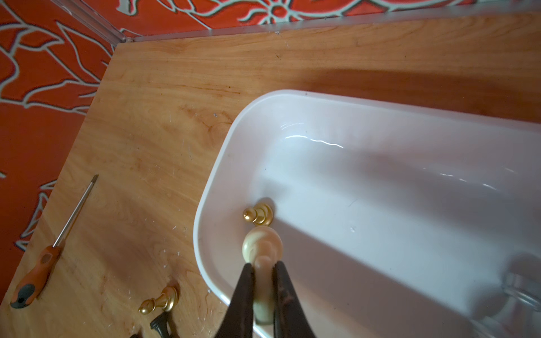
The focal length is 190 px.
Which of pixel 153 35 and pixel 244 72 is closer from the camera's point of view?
pixel 244 72

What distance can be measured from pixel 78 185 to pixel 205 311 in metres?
0.410

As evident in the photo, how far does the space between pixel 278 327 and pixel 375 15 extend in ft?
0.962

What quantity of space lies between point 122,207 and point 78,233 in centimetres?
13.4

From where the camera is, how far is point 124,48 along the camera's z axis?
0.489m

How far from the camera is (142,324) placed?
252 millimetres

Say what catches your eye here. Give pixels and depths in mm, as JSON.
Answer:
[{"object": "orange-handled screwdriver", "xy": [49, 251], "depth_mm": 364}, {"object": "gold pawn", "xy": [259, 215], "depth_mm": 197}]

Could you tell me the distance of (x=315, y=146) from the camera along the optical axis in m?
0.204

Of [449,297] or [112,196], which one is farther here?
[112,196]

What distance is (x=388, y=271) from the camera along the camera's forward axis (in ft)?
0.505

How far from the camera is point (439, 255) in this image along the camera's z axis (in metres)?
0.143

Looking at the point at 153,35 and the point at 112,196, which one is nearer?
the point at 112,196

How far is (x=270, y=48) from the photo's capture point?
0.902ft

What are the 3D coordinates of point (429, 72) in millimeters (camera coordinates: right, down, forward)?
(157, -81, 180)

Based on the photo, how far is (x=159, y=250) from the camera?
0.889 ft

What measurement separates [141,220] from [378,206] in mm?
329

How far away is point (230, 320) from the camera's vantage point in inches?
2.46

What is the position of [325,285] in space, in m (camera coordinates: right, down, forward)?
(0.055, 0.102, 0.172)
